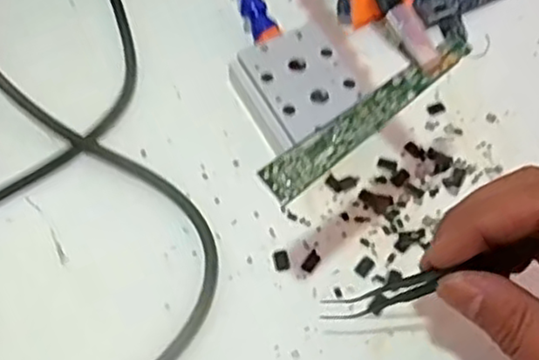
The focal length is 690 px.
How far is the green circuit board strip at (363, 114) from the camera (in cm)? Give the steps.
Edges: (270, 190), (460, 40)
Real size ≈ 9.1 cm
Size in pixels = √((460 − 270)² + (190 − 40)²) = 242 px
Depth = focal length × real size / size in pixels = 690 × 9.1 / 242 = 25.9 cm
